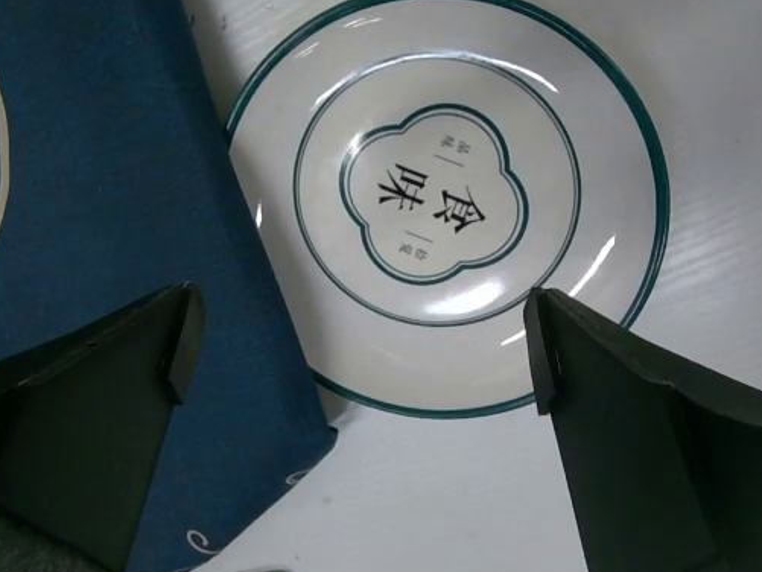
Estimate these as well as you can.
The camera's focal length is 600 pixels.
From where the picture was taken, the plate at x=440, y=200 is about 10 in away.
The horizontal offset in the image from the tool tip to the plate at x=440, y=200 is 1 in to the right.
